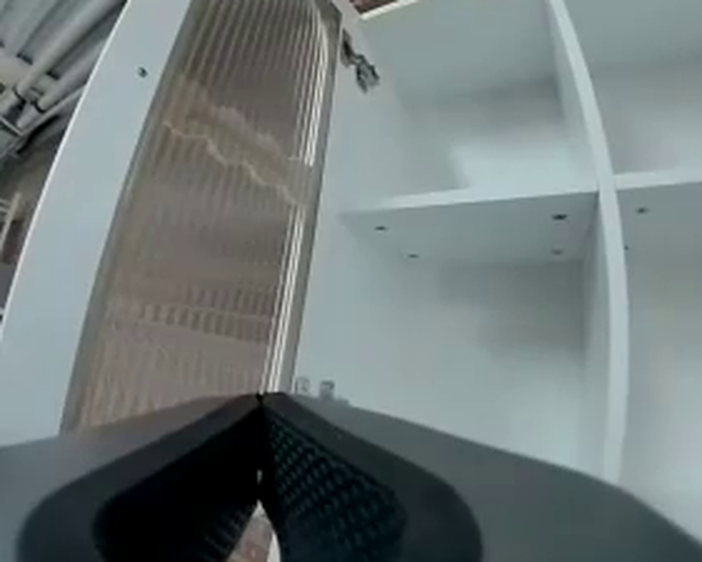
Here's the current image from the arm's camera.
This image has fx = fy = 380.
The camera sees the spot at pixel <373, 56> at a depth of 49.5 cm.
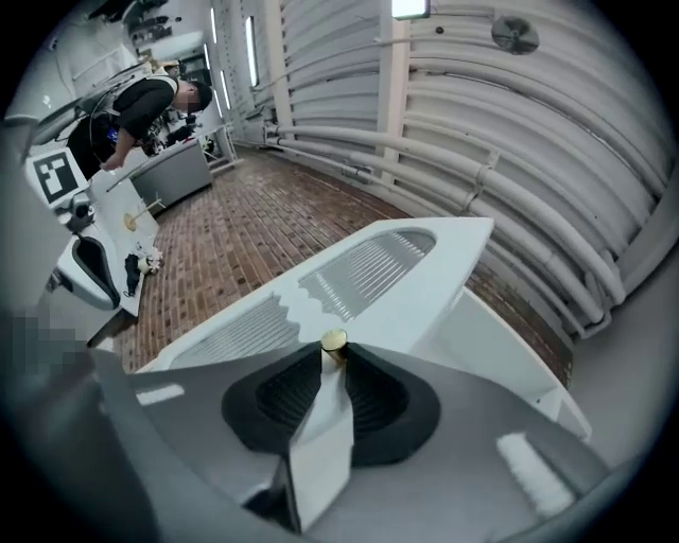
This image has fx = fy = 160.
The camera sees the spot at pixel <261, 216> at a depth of 103.2 cm.
